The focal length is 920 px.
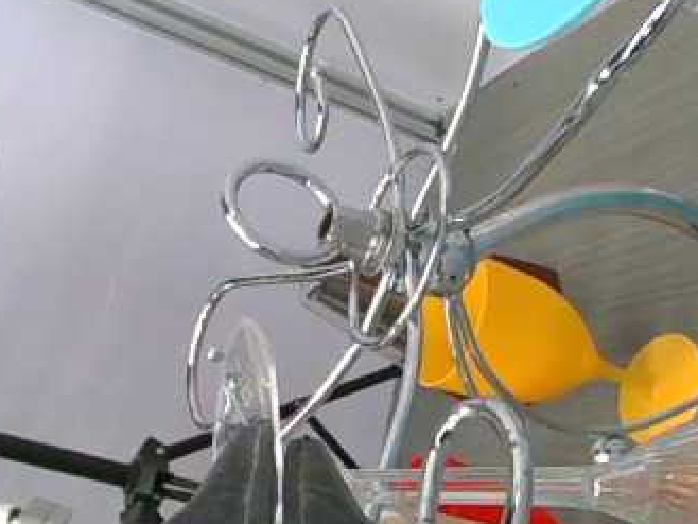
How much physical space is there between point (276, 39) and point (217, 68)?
7.2 cm

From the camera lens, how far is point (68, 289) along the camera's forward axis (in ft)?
2.938

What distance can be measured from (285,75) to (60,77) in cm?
24.3

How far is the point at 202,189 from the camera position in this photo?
978 mm

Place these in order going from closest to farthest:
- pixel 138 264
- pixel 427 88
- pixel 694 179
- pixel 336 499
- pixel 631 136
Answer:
pixel 336 499 → pixel 694 179 → pixel 631 136 → pixel 138 264 → pixel 427 88

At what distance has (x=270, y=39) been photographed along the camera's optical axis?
1017mm

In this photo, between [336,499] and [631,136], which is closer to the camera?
[336,499]

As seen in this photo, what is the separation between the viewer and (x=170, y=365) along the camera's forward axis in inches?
36.29

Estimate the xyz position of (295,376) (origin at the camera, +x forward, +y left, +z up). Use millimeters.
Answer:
(975, 58, -124)

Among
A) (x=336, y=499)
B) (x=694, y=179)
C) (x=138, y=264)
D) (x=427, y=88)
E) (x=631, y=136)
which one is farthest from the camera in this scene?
(x=427, y=88)

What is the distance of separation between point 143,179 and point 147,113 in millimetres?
72

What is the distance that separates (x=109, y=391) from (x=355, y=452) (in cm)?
25.7

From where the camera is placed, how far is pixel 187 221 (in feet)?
3.161

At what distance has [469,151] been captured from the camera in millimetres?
976

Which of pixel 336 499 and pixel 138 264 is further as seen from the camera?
pixel 138 264

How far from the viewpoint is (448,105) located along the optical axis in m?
1.070

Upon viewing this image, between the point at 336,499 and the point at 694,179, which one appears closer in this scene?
the point at 336,499

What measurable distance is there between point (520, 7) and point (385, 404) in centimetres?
78.9

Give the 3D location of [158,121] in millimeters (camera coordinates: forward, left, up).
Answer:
(972, 202, 146)

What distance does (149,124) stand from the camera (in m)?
0.968

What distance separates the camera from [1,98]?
908mm

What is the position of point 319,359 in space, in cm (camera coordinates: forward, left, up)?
(99.1, 3.4, -10.7)

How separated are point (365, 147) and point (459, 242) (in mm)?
829
